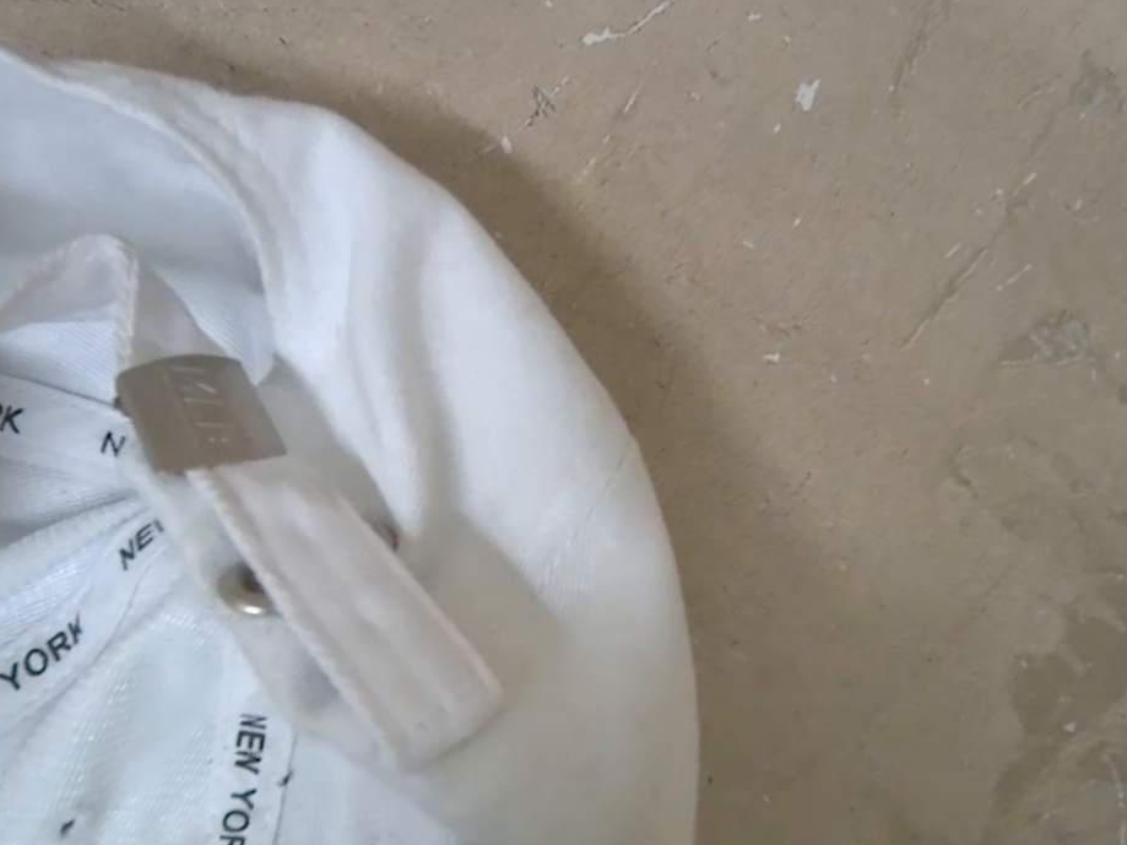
Question: Imagine wiping the image blank with a sideways stroke beginning at the left border. Does the metal buckle vanish ahead of the centre point?
Answer: Yes.

Question: If the image were cropped to keep only x >= width / 2, would the metal buckle be cut out?
Answer: Yes.

